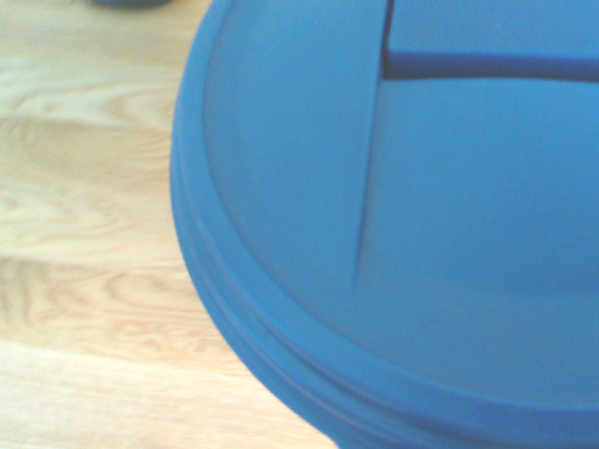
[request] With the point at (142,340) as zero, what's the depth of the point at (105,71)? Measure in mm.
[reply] 85 millimeters.
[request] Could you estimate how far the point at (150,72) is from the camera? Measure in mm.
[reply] 404 millimeters.
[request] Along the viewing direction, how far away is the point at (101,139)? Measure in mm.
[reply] 385 millimeters.
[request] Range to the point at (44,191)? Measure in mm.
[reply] 370 millimeters.
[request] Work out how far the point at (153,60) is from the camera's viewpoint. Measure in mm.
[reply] 408 millimeters.
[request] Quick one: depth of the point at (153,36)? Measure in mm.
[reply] 417 millimeters.
